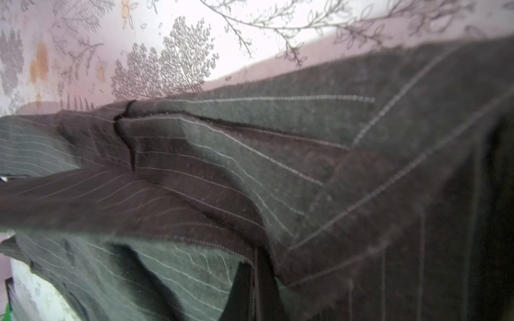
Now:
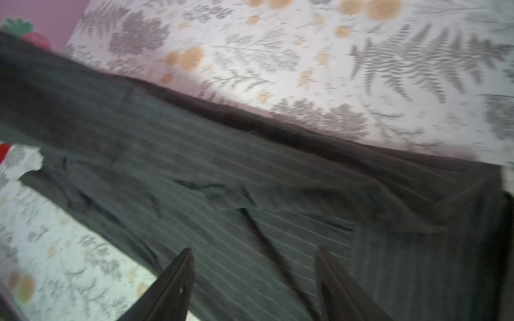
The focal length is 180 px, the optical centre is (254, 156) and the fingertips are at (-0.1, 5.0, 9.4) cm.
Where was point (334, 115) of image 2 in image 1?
[171, 50]
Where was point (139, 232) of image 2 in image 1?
[68, 284]
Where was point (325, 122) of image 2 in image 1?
[164, 69]
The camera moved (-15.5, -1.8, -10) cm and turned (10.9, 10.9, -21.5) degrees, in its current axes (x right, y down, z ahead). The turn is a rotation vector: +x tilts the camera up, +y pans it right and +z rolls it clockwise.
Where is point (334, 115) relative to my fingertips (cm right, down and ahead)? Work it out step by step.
Match in image 1: (171, 50)
Lens distortion: small
Without the rotation = (171, 50) rotated by (-10.9, -10.9, 21.5) degrees = (177, 57)
Parallax in x = 177 − 334 = -157 px
Pixels from centre = 177 − 254 = -77 px
Depth = (focal length × move right − pixels from centre × move ahead) ÷ parallax = (180 × (-15.5) − (-77) × (-10)) ÷ (-157) = (-2790 − 770) ÷ (-157) = -3560 ÷ (-157) = 22.7 cm
Right of the camera ≈ 10.1 cm
Down from the camera ≈ -4.8 cm
Offset = (right, down, depth) − fingertips = (10.1, -4.8, 22.7) − (-0.1, 5.0, 9.4) = (10.2, -9.8, 13.3) cm
Between the fingers? no
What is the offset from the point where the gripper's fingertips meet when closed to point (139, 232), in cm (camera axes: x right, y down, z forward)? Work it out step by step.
Match in image 1: (68, 284)
Lens distortion: small
Without the rotation = (68, 284) rotated by (-10.9, -10.9, 21.5) degrees = (-132, 267)
Parallax in x = -132 − 139 = -271 px
Pixels from centre = -132 − 254 = -386 px
Depth = (focal length × move right − pixels from centre × move ahead) ÷ parallax = (180 × (-15.5) − (-386) × (-10)) ÷ (-271) = (-2790 − 3860) ÷ (-271) = -6650 ÷ (-271) = 24.5 cm
Right of the camera ≈ -15.6 cm
Down from the camera ≈ 9.8 cm
Offset = (right, down, depth) − fingertips = (-15.6, 9.8, 24.5) − (-0.1, 5.0, 9.4) = (-15.5, 4.8, 15.1) cm
Between the fingers? no
